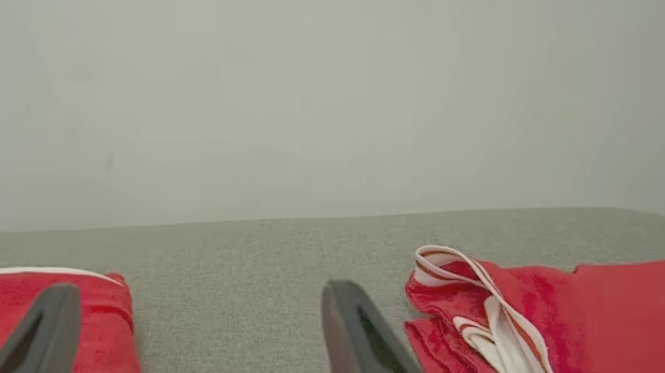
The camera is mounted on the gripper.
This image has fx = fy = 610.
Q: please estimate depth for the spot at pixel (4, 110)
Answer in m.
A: I'd estimate 0.608 meters.
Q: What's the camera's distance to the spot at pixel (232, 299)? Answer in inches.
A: It's 14.0 inches away.
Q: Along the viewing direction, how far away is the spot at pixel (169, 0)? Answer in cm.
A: 59.8 centimeters.
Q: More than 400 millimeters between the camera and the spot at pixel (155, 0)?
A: yes
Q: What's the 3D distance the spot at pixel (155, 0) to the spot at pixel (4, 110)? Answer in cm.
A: They're about 19.8 centimeters apart.
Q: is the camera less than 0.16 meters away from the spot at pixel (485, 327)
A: no
